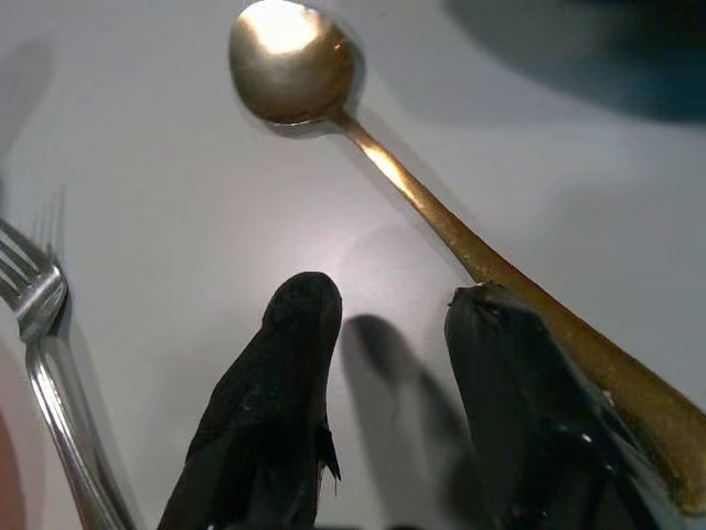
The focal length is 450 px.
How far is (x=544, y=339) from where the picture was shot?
0.071 meters

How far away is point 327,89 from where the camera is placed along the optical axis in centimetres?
14.2

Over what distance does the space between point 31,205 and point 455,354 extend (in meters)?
0.191

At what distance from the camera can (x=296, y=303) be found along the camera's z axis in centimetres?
8.6

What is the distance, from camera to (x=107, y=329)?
0.499 ft

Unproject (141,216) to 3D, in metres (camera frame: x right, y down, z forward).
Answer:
(-0.078, -0.018, 0.163)

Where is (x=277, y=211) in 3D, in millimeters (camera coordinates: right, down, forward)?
(-25, -17, 140)

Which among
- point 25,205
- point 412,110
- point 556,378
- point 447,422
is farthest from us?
point 25,205

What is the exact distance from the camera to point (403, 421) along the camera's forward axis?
0.110 metres

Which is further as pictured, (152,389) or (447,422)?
(152,389)

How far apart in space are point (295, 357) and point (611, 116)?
0.336ft

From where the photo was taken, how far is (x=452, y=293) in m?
0.114

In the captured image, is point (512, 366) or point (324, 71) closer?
point (512, 366)

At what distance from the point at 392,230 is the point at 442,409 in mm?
49

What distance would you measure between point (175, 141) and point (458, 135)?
105 mm

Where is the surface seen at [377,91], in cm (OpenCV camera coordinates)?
(0.7, -5.4, 13.9)

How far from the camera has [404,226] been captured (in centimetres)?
12.4

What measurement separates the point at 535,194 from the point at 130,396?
0.133m

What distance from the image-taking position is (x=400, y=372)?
0.373ft

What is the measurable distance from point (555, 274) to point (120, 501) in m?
0.135

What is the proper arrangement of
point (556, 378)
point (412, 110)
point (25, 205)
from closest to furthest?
point (556, 378) < point (412, 110) < point (25, 205)

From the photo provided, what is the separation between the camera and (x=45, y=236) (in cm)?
18.0

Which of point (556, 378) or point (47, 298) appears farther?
point (47, 298)
